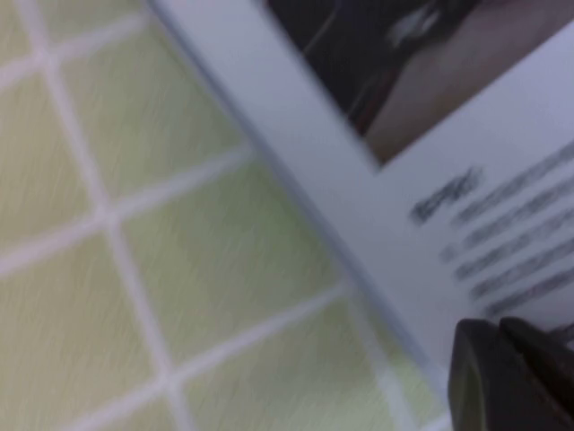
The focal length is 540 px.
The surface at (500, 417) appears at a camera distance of 7.5 cm.
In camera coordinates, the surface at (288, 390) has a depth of 15.8 cm.
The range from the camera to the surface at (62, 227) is 15.7 cm.
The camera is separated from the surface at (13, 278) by 15.4 cm.
